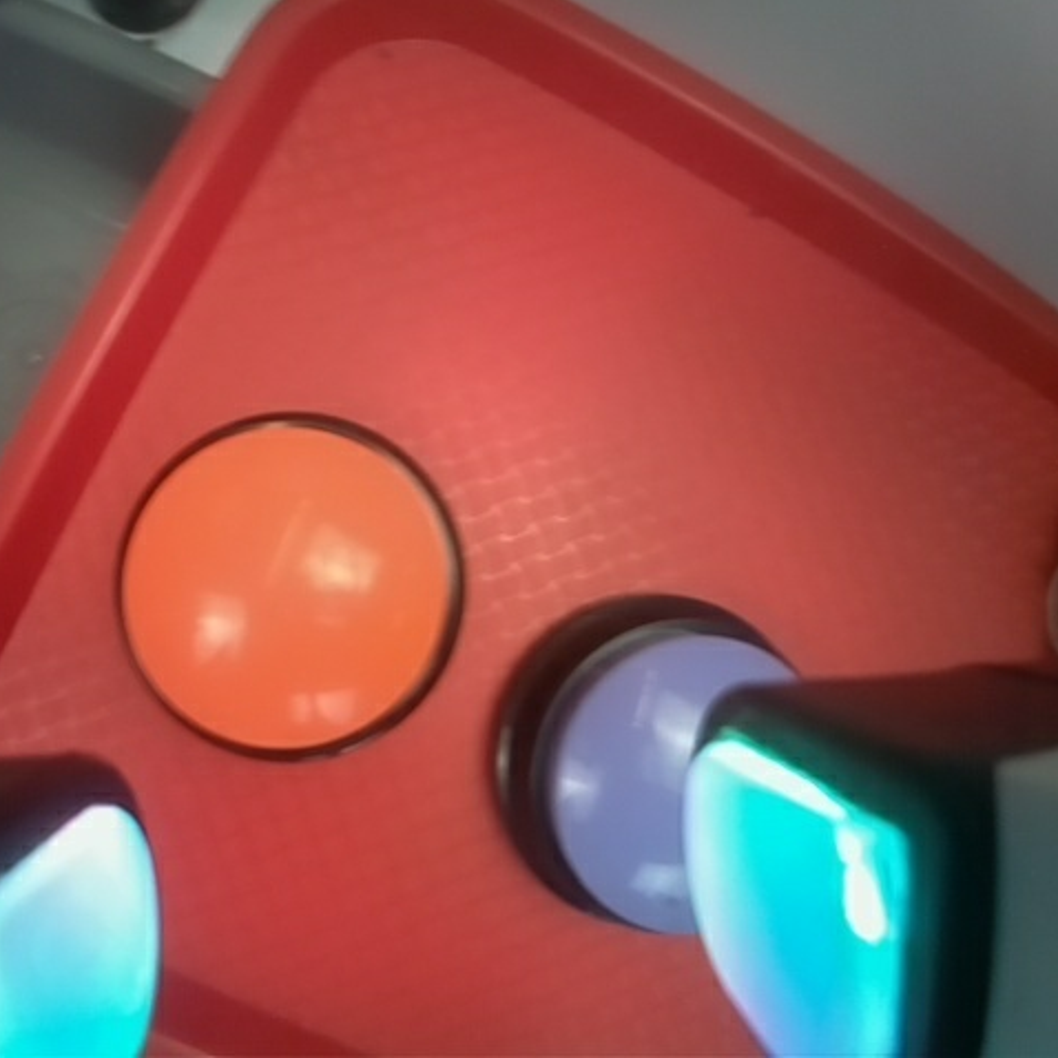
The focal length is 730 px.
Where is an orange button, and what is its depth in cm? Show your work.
Position in the image: (291, 585)
Opposite edges: (120, 585), (461, 585)
Size in pixels = 461 - 120 = 341 px
Real size ≈ 7.3 cm
Depth = focal length × real size / size in pixels = 730 × 7.3 / 341 = 15.6 cm
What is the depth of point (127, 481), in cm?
18.6
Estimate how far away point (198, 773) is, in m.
0.184
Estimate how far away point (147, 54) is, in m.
0.201
